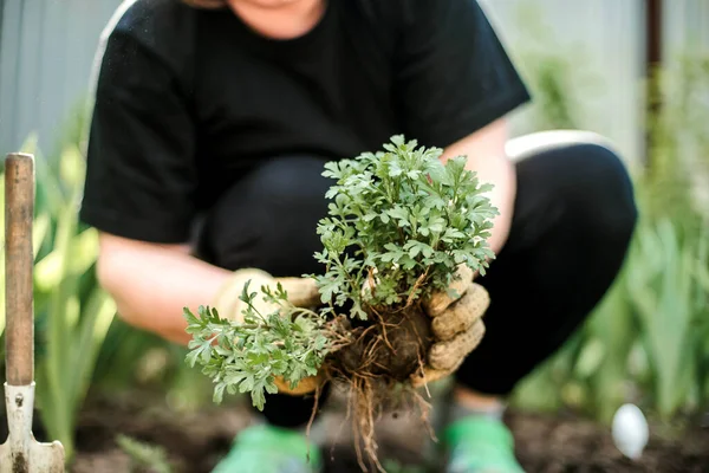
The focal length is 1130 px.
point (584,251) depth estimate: 118 cm
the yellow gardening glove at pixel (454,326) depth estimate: 98 cm
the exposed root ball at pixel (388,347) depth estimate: 98 cm
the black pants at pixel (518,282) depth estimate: 119 cm
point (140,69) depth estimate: 111 cm
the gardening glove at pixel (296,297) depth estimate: 100 cm
